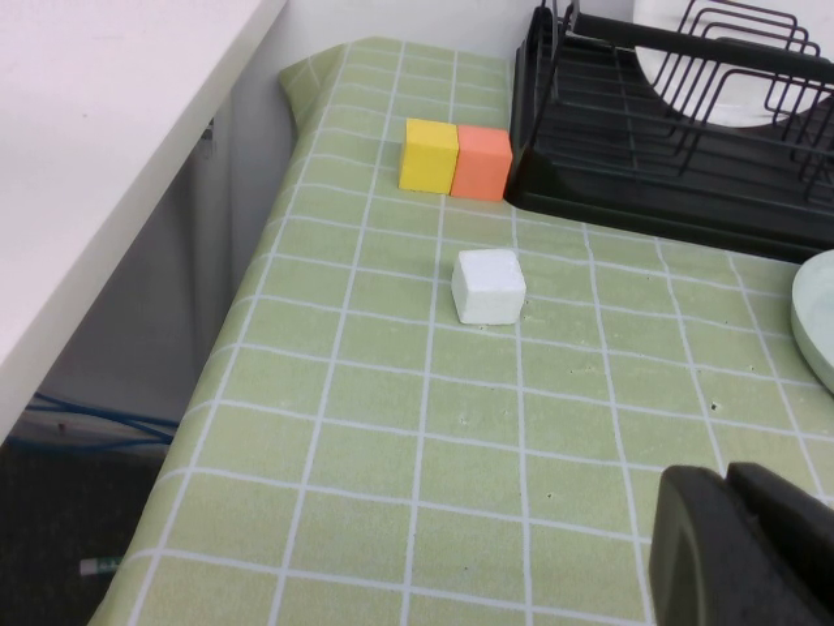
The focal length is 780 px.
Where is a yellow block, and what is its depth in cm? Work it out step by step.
Pixel: (430, 149)
Endpoints: (424, 191), (434, 121)
Span in the image = sqrt((434 - 424)^2 + (191 - 121)^2) = 71 px
Actual span ≈ 4.9 cm
Depth = focal length * actual span / span in the image = 780 * 4.9 / 71 = 53.8 cm
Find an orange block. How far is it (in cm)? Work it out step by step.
Pixel: (485, 157)
Endpoints: (478, 198), (486, 128)
Span in the image = sqrt((486 - 478)^2 + (198 - 128)^2) = 70 px
Actual span ≈ 4.9 cm
Depth = focal length * actual span / span in the image = 780 * 4.9 / 70 = 54.6 cm
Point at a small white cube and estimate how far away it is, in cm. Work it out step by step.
Pixel: (488, 279)
Endpoints: (488, 249), (488, 324)
Span in the image = 324 - 249 = 75 px
Actual span ≈ 4.3 cm
Depth = focal length * actual span / span in the image = 780 * 4.3 / 75 = 44.7 cm
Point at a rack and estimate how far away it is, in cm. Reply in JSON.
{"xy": [606, 150], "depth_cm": 58.8}
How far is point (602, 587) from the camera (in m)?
0.334
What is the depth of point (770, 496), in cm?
9.9
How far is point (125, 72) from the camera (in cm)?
55.2
